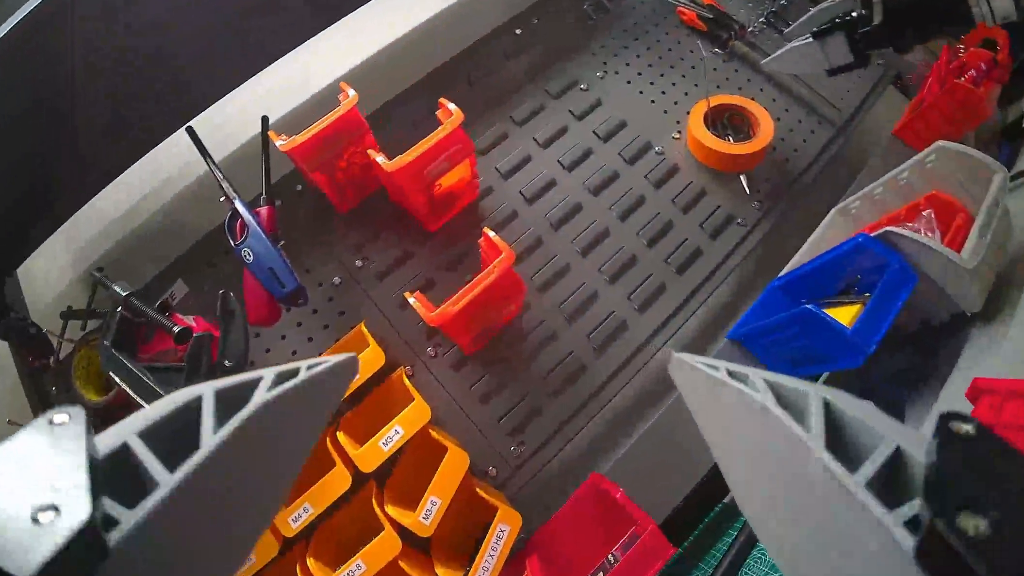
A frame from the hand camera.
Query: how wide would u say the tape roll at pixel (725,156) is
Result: The tape roll at pixel (725,156): about 11.1 cm.
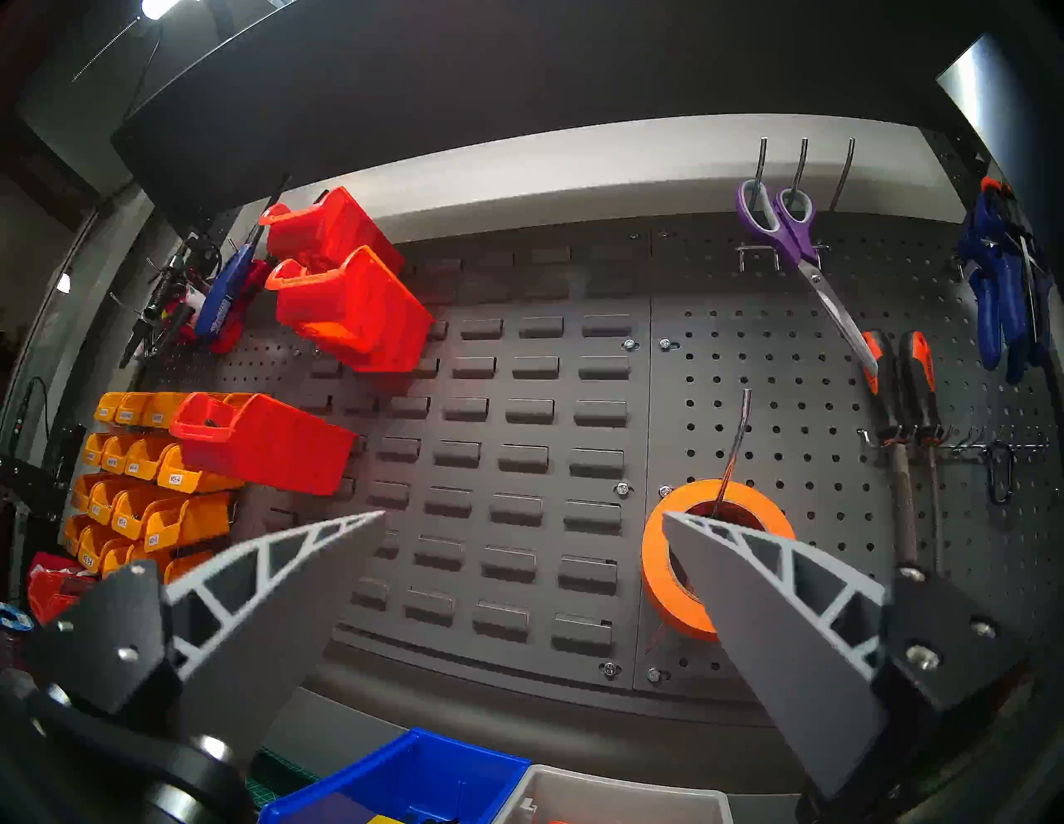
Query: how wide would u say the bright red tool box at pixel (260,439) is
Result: The bright red tool box at pixel (260,439): about 7.7 cm.
